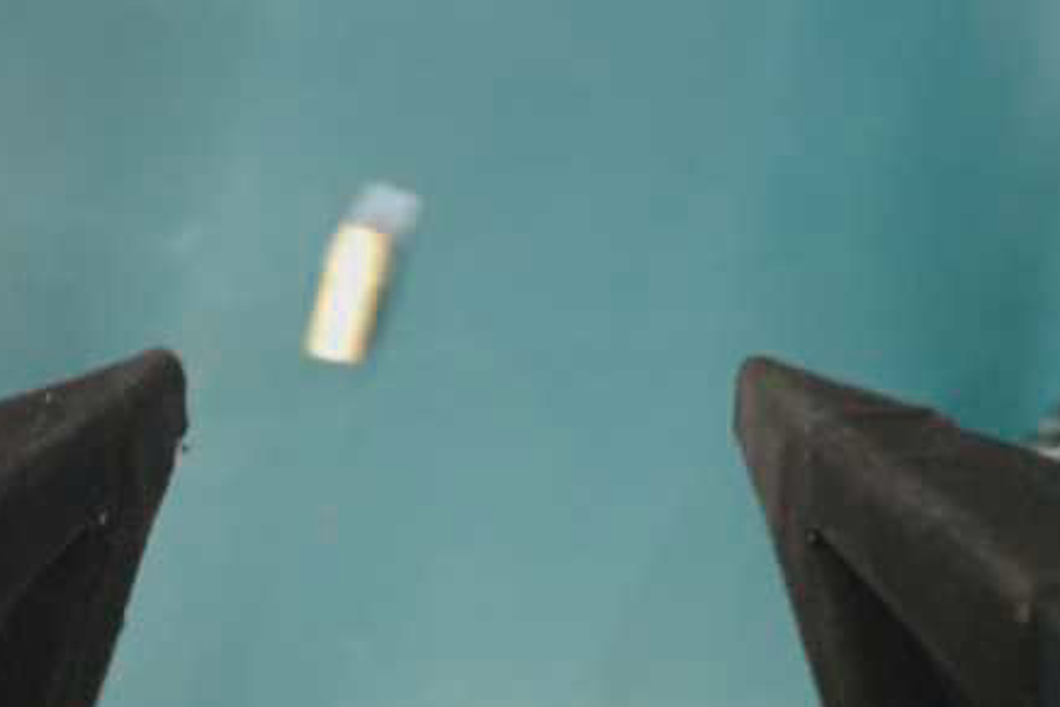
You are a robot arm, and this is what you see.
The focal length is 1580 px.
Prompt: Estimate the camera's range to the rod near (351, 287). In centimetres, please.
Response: From the viewpoint of this photo, the rod near (351, 287) is 29.6 centimetres away.

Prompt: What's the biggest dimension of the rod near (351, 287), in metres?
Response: Lengthwise, the rod near (351, 287) comes in at around 0.036 metres.

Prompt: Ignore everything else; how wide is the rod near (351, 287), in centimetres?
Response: A grasp on the rod near (351, 287) requires a jaw opening of about 1.2 centimetres.

